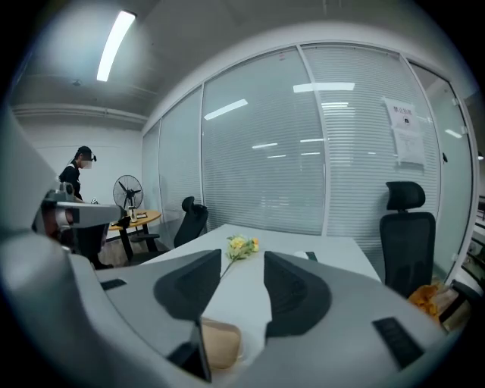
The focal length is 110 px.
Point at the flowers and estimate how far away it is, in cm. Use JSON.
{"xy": [241, 247], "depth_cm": 51.8}
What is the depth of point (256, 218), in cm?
89.3
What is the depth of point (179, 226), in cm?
147.7
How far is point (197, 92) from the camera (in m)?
1.07
